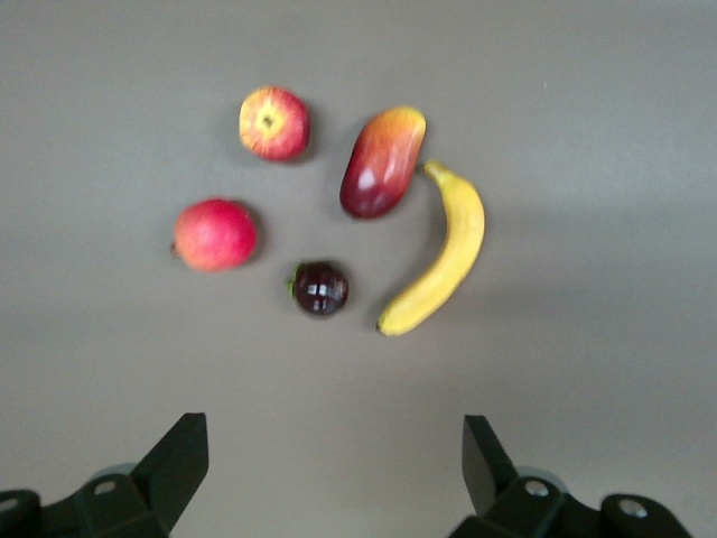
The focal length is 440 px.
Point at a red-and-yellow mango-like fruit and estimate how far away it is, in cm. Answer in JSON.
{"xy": [384, 159], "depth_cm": 41.5}
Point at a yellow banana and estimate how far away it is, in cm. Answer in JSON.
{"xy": [444, 252], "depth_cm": 45.4}
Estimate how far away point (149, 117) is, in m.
0.463
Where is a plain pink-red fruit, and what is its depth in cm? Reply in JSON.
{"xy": [216, 235], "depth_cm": 42.2}
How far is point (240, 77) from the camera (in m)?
0.456
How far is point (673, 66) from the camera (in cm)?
44.8
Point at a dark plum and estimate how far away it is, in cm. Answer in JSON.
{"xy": [320, 287], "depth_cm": 44.1}
